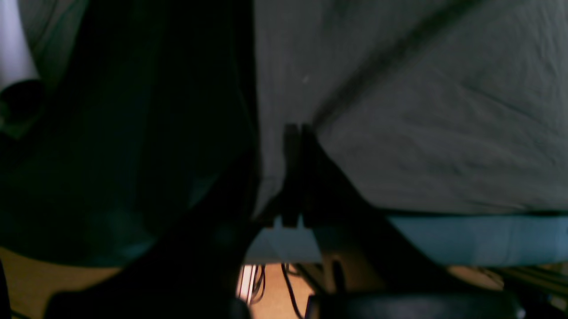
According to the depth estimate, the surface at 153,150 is 4.6 inches from the camera.
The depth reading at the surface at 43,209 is 4.0 inches.
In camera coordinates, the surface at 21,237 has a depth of 4.0 inches.
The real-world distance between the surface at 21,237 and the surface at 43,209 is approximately 0.6 inches.
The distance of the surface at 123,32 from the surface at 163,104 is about 1.4 inches.
